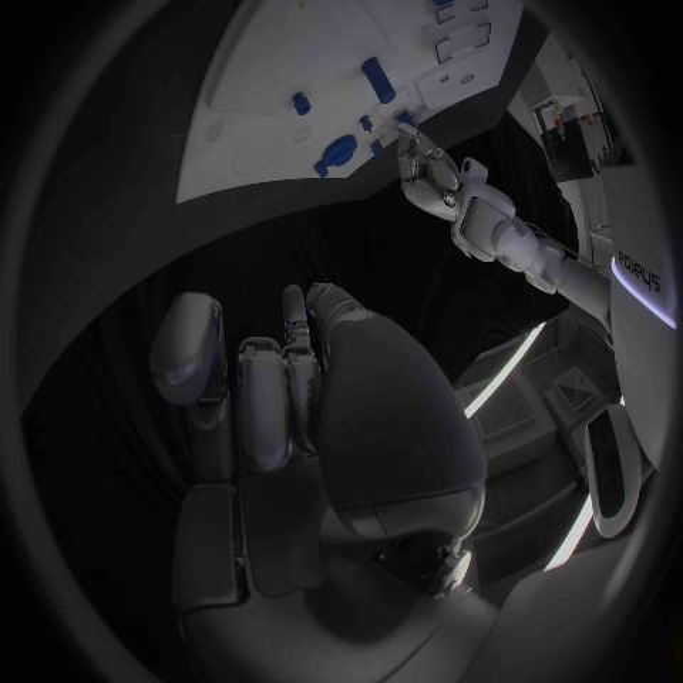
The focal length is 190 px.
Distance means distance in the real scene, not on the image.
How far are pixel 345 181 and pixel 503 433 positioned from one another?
2.566 meters

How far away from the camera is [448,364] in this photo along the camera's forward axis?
3.715ft

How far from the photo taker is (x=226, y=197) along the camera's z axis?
0.222 metres

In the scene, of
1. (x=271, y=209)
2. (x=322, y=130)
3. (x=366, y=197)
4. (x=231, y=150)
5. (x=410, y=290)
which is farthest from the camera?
(x=410, y=290)

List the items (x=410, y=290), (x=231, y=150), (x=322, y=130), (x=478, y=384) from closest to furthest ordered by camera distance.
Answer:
1. (x=231, y=150)
2. (x=322, y=130)
3. (x=410, y=290)
4. (x=478, y=384)

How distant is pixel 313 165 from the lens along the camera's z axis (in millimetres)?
277

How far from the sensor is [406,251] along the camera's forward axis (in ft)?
2.937

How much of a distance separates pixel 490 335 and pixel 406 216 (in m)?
0.918

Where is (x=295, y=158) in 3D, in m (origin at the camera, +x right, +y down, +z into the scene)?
(-0.064, -0.218, 0.230)

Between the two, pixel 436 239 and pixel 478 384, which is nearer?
pixel 436 239

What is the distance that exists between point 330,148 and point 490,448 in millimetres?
2558

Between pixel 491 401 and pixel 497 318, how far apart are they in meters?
1.161

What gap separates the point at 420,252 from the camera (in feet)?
2.918

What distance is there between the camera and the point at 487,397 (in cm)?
139.3

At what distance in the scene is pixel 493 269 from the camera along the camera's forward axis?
924 mm

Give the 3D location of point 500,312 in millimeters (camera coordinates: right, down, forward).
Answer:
(1126, -161, 1038)

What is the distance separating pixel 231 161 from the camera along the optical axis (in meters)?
0.157

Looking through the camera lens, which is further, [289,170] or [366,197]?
[366,197]

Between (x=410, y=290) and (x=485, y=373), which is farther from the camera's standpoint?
(x=485, y=373)

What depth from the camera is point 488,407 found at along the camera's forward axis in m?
1.728

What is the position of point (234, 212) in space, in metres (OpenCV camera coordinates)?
(-0.181, -0.179, 0.272)

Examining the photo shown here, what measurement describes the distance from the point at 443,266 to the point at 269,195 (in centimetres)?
92.5

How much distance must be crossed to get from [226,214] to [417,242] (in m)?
0.884
